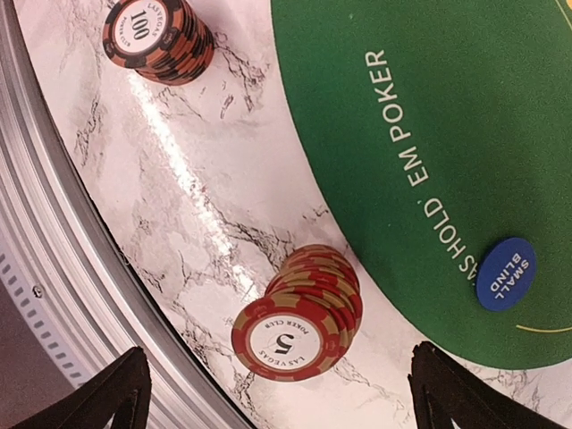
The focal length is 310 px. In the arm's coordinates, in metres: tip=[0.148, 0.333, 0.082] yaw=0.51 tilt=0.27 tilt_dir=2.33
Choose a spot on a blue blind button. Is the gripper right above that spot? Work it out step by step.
Blue blind button: pixel (505, 273)
Spot straight below the gripper: (283, 349)
Offset right in the picture ≈ 0.132 m
Offset up in the picture ≈ 0.003 m
Picture right, in the arm's axes = (cos(yaw), sin(yaw)) = (cos(0.51), sin(0.51)) = (0.873, 0.488)
Picture up, in the arm's axes = (-sin(yaw), cos(yaw)) = (-0.488, 0.873)
Move = offset right × picture right + offset up × picture up = 0.132 × (0.873, 0.488) + 0.003 × (-0.488, 0.873) = (0.114, 0.067) m
New position = tip + move = (0.148, 0.333) + (0.114, 0.067) = (0.262, 0.400) m
Length of the move = √(0.114² + 0.067²) = 0.132 m
Lined up (within 0.02 m)? 0.132 ≥ 0.02, so no
